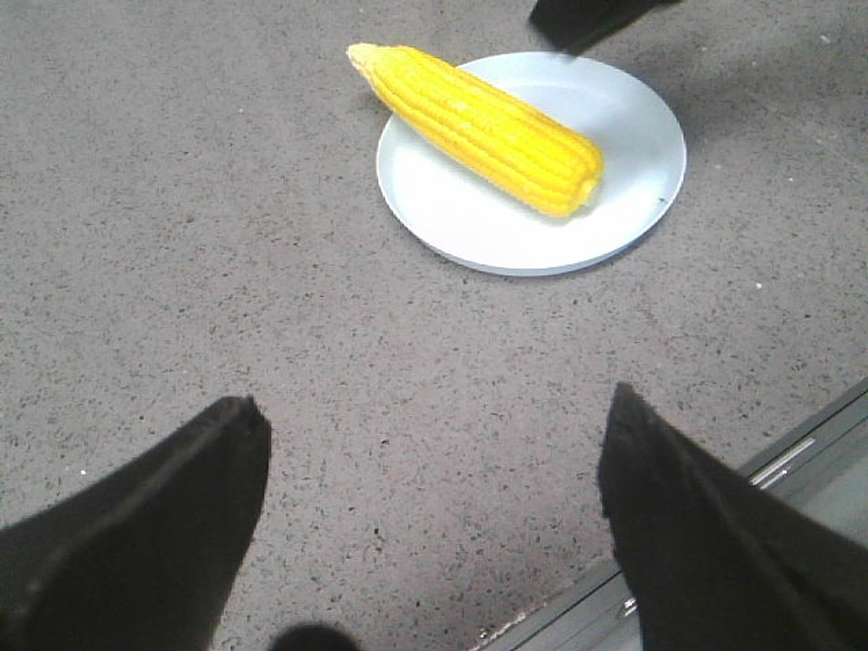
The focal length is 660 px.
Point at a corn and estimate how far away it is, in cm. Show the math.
Location: (492, 132)
Edges: (450, 155), (491, 85)
Apparent span = sqrt((491 - 450)^2 + (155 - 85)^2) = 81 px
Real span ≈ 4.6 cm
Depth = focal length * real span / apparent span = 660 * 4.6 / 81 = 37.5 cm
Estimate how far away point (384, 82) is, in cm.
40.9
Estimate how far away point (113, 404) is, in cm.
35.0
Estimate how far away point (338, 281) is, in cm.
38.3
